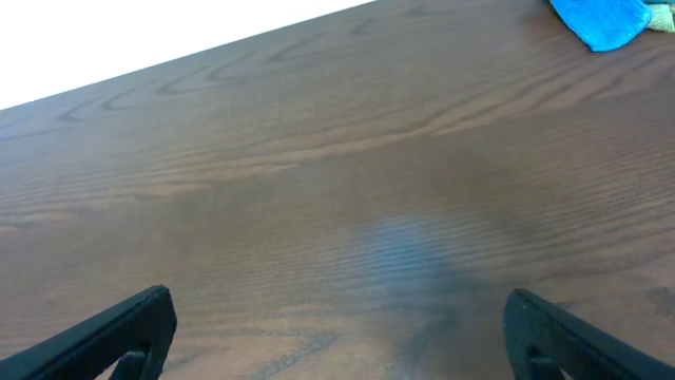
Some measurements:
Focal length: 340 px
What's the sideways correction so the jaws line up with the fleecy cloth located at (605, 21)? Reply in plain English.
Probably 28.5 centimetres to the right.
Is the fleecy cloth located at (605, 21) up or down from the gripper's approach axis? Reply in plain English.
It's up.
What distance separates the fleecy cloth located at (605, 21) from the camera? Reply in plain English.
Close to 35.8 centimetres.
